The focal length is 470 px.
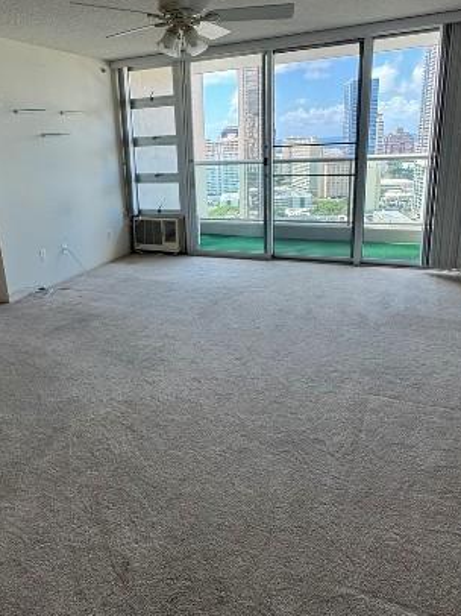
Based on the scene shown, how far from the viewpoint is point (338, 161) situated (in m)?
5.55

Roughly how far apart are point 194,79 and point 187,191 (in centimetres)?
142

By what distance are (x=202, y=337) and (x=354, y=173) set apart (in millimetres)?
2935

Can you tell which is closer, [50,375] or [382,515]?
[382,515]

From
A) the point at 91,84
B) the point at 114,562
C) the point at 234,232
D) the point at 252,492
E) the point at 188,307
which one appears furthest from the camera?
the point at 234,232

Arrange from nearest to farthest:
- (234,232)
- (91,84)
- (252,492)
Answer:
1. (252,492)
2. (91,84)
3. (234,232)

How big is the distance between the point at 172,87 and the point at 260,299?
10.3ft

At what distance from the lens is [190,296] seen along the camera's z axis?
15.6 ft

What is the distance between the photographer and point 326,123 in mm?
5482

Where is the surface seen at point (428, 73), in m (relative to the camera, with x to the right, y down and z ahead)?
(2.06, -2.50, 5.02)

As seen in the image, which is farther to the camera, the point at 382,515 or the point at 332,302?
the point at 332,302

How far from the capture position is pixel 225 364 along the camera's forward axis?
3345mm

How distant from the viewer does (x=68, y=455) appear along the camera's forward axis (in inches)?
96.3

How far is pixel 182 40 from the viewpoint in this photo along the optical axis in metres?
3.15

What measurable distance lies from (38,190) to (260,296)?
2.69m

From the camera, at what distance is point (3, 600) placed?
1.70 meters

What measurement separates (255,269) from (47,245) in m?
2.43

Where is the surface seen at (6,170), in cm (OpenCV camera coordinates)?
(-229, -141, 452)

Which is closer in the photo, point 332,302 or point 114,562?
point 114,562

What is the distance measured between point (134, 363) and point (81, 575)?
5.65ft

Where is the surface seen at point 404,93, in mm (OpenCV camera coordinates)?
(1855, -2350, 5145)

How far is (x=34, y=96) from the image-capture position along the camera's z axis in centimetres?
475

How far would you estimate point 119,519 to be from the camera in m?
2.05
